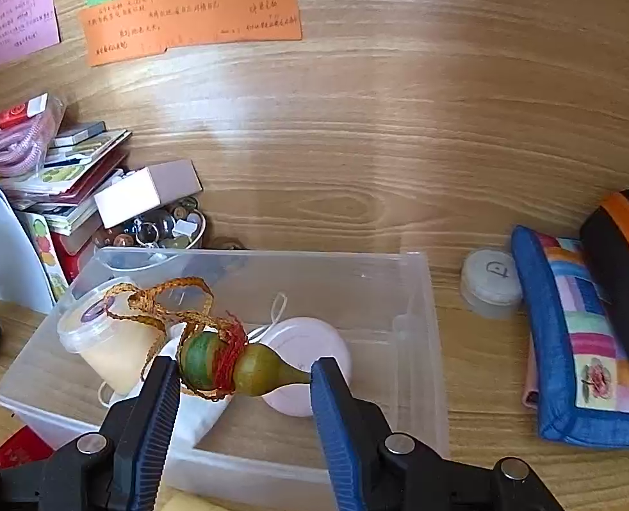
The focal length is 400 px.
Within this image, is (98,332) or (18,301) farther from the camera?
(18,301)

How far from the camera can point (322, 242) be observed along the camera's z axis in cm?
38.1

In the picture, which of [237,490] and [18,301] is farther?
[18,301]

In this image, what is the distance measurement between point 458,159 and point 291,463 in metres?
0.264

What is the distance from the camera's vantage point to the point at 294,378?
120 millimetres

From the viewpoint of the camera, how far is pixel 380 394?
0.264 m

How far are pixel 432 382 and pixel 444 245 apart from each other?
7.71 inches

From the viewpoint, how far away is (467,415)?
248 millimetres

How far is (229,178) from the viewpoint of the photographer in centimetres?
36.0

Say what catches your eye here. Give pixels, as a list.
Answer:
- bin (415,359)
- patchwork pouch (581,359)

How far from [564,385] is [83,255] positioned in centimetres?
39.6

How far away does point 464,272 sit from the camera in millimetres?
339

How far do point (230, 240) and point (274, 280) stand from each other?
0.126 meters

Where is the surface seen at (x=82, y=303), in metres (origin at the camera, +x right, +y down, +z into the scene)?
(-0.163, 0.033, 0.245)

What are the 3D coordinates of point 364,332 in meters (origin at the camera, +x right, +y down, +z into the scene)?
(0.041, 0.060, 0.308)

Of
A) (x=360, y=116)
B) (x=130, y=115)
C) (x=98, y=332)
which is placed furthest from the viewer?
(x=130, y=115)

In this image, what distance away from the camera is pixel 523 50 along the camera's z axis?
0.246 m

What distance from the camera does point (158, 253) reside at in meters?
0.287
